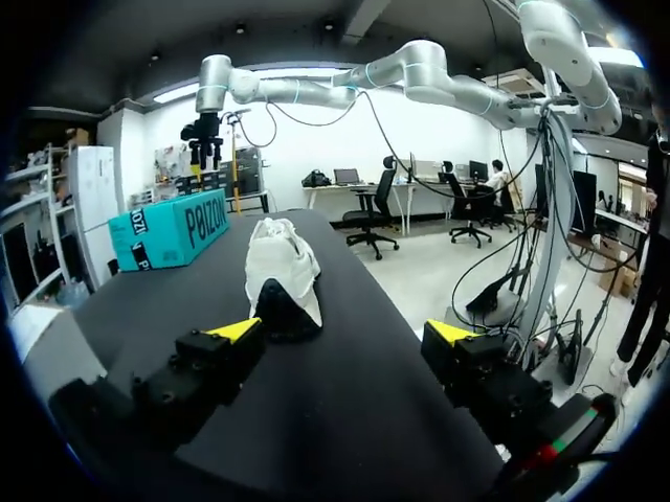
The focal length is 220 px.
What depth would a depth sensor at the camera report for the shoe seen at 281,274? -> ~0.22 m
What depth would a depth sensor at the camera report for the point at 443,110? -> ~3.21 m
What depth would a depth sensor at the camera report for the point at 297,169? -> ~3.15 m
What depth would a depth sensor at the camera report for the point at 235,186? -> ~2.53 m
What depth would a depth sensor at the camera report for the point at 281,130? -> ~2.89 m
